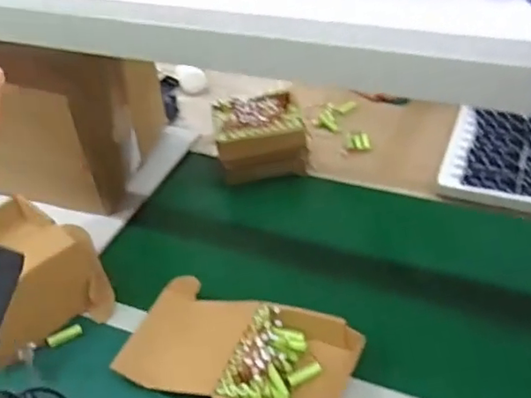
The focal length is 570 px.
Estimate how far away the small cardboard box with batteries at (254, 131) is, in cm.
109.0
